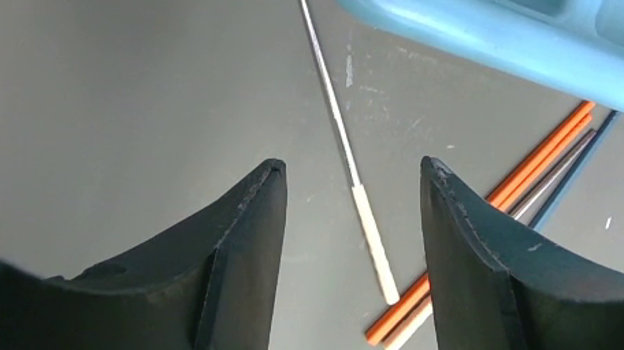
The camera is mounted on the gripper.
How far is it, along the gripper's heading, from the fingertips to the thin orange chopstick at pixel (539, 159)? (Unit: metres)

0.097 m

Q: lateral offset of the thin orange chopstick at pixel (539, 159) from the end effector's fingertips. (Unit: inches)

right: 4.4 in

